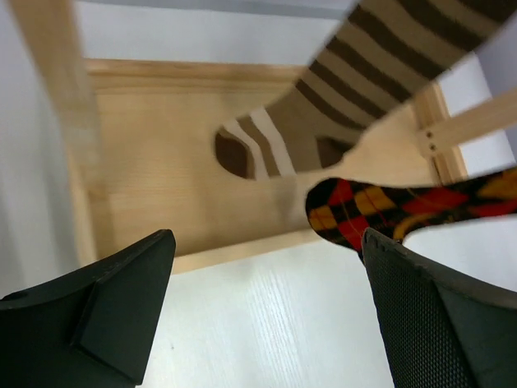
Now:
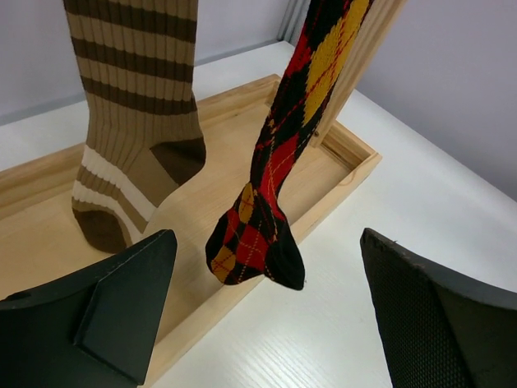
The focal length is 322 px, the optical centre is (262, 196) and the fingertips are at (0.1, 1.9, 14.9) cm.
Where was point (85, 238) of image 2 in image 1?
[214, 151]
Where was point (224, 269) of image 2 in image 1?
[321, 223]
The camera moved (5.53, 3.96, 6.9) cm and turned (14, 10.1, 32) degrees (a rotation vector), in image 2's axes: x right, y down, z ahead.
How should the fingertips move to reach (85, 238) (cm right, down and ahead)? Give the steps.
Same point in image 1: (214, 151)
Lens distortion: small
Without the rotation = (214, 151) rotated by (-14, -10.1, -32) degrees = (160, 276)
Shift in x = 160 − 85 = 75 px
Pixels from centre = 160 − 262 = -102 px
Depth = (focal length × move right − pixels from centre × move ahead) ÷ shift = (322 × 5.53 − (-102) × 6.9) ÷ 75 = (1780.66 − (-703.8)) ÷ 75 = 2484.46 ÷ 75 = 33.1 cm
Right of the camera = (x − centre x) × depth ÷ focal length = (85 − 262) × 33.1 ÷ 322 = -18.2 cm
Down from the camera = (y − centre y) × depth ÷ focal length = (238 − 196) × 33.1 ÷ 322 = 4.3 cm
From the fingertips = (right, down, depth) − fingertips = (-18.2, 4.3, 33.1) − (0.1, 1.9, 14.9) = (-18.3, 2.4, 18.2) cm
Is that point where the fingertips would close? no
